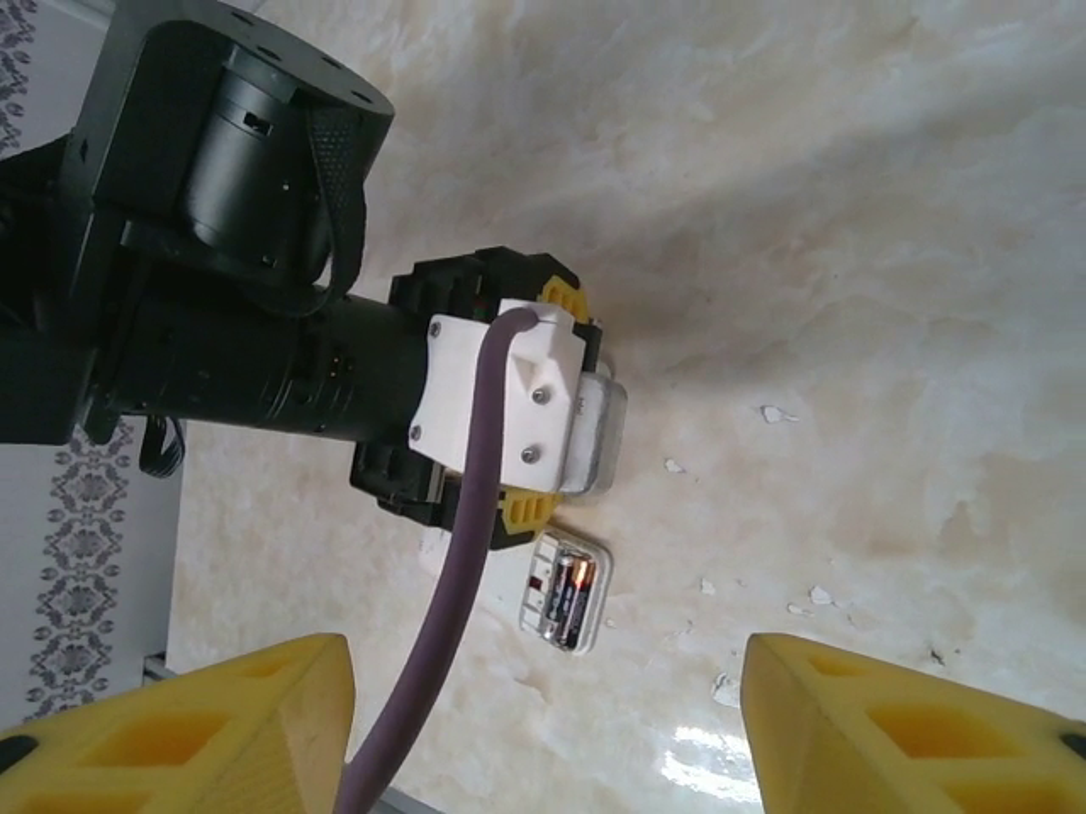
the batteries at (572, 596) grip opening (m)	0.02
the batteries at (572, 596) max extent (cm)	4
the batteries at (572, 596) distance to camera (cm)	32
